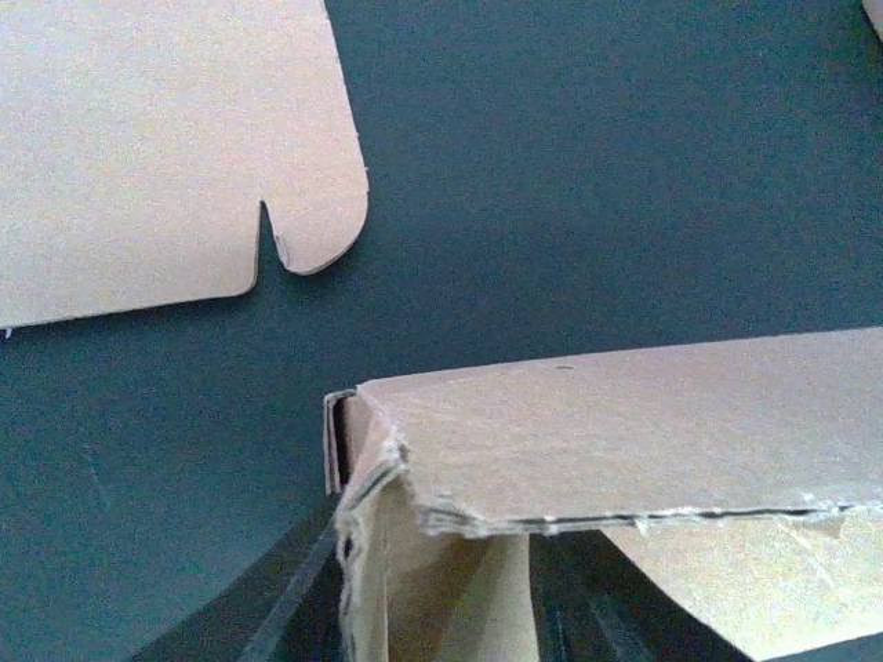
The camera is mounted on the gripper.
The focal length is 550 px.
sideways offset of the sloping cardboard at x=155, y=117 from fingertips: 16.4 centimeters to the left.
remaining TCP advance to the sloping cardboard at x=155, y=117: 24.7 centimeters.
